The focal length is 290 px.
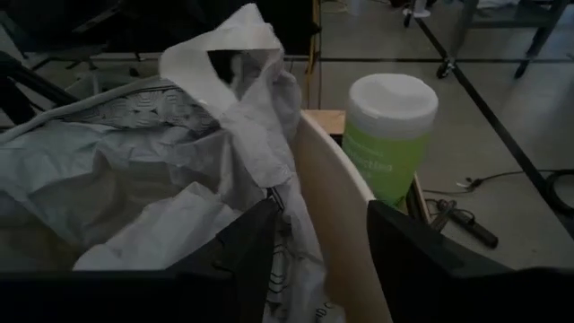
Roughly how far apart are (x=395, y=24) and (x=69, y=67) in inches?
116.26

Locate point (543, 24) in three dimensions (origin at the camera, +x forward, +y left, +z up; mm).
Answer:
(1969, -1741, 952)

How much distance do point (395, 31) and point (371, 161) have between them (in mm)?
2870

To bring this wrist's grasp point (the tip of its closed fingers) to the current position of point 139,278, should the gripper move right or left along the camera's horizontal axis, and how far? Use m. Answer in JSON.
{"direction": "left", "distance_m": 0.028}

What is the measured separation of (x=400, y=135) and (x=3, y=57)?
0.650 meters

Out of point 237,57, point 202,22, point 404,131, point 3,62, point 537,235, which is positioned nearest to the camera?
point 237,57

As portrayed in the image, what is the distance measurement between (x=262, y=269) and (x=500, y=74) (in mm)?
2682

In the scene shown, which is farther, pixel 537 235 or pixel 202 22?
pixel 537 235

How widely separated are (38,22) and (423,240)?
221 mm

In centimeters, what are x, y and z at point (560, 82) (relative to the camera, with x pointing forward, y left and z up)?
(203.3, -191.4, 57.1)

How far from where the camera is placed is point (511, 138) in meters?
1.633

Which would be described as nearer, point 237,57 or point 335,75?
point 237,57

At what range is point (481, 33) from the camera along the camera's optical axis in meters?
2.642

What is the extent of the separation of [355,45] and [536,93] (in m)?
1.385

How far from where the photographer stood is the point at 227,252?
0.065 m

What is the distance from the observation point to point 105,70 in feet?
7.296

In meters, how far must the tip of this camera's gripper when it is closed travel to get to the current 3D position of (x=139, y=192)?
0.145

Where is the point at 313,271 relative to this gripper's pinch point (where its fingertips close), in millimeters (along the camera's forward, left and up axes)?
(12, 1, -27)

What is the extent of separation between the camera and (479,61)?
2.297m

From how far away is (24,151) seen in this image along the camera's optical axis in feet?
0.588

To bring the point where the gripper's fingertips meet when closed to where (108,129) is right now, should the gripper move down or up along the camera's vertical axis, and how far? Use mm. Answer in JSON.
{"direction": "up", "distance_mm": 40}

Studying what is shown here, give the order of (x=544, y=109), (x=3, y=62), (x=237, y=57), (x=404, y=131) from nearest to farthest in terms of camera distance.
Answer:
(x=237, y=57), (x=404, y=131), (x=3, y=62), (x=544, y=109)

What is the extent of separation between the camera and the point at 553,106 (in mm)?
1836

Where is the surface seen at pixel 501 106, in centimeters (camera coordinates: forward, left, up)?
(185.8, -137.3, 37.1)

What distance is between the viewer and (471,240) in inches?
47.34

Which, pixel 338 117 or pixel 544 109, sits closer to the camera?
pixel 338 117

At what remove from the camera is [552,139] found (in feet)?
5.296
